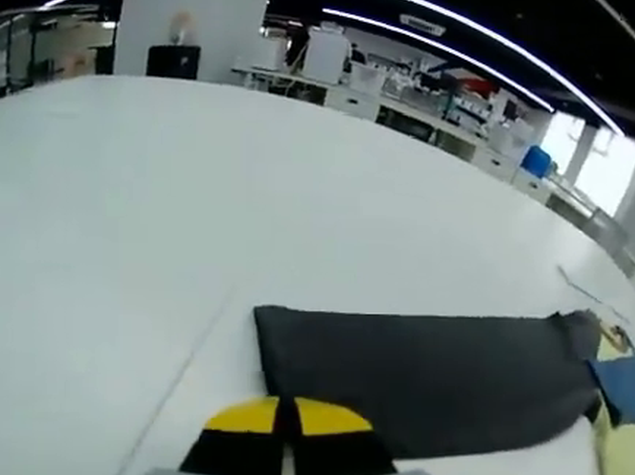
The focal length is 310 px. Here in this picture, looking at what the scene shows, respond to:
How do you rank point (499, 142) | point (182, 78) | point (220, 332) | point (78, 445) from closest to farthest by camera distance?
point (78, 445), point (220, 332), point (182, 78), point (499, 142)

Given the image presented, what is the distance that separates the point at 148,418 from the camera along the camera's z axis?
0.10 meters

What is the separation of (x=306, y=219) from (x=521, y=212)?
24.64 inches

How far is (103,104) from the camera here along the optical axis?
1.723 feet

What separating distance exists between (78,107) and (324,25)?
2.01 meters

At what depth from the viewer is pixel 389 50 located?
5.52 m

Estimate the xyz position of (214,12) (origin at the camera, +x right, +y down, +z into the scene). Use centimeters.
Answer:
(-75.0, -184.8, 189.2)

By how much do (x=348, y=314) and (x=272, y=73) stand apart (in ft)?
7.68

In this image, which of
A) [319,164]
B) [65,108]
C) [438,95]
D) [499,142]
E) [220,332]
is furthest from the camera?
[438,95]

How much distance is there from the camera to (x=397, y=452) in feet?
0.40

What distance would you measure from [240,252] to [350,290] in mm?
84

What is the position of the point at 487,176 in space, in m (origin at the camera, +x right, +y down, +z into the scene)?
(0.550, -0.207, 0.871)

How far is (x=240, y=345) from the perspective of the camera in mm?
154

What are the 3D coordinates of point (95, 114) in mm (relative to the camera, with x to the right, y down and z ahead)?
(-417, -255, 450)

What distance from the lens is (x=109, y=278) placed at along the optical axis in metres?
0.16

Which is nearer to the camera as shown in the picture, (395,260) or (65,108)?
(395,260)

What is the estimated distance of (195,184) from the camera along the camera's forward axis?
0.946 feet

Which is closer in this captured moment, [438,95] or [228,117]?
[228,117]

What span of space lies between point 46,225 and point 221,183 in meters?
0.18

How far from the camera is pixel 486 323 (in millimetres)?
222

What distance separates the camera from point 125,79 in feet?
2.88

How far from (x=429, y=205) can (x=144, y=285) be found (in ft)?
1.25
